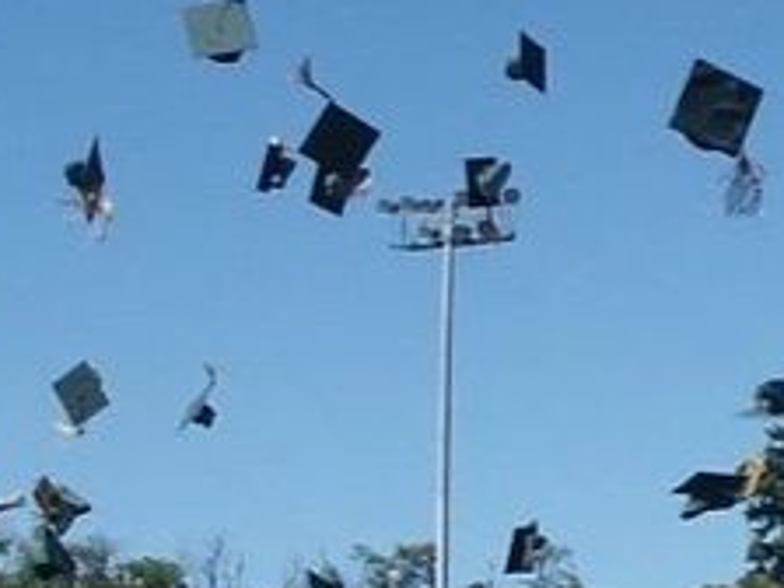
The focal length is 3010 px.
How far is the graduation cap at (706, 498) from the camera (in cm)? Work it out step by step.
Opposite edges: (674, 494), (747, 475)
True span ~ 41.0 cm
Apparent span = sqrt((747 - 674)**2 + (494 - 475)**2) = 75 px
Distance from the camera = focal length * true span / apparent span = 3010 * 41.0 / 75 = 1645.5 cm
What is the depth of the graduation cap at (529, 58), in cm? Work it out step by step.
Opposite edges: (526, 31), (527, 86)
True span ~ 28.2 cm
Apparent span = sqrt((527 - 526)**2 + (86 - 31)**2) = 55 px
Distance from the camera = focal length * true span / apparent span = 3010 * 28.2 / 55 = 1543.3 cm
